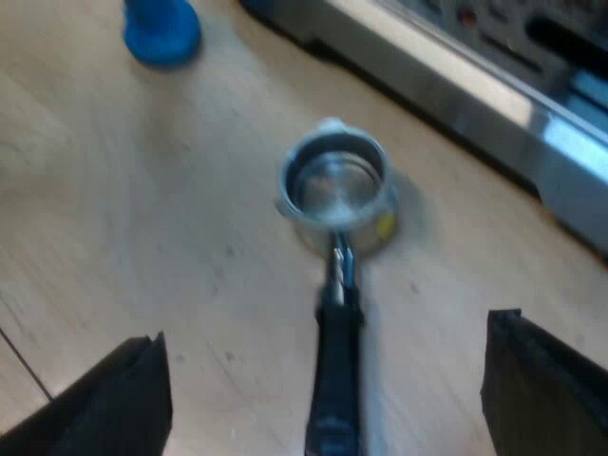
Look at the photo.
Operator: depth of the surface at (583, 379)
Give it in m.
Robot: 0.081 m
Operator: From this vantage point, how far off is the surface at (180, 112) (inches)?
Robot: 14.6 in
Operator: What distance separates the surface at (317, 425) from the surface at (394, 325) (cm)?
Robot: 7.2 cm
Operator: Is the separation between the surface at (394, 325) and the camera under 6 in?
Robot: no
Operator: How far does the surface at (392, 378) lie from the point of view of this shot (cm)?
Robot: 29.8 cm
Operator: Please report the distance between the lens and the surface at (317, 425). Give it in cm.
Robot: 26.3 cm
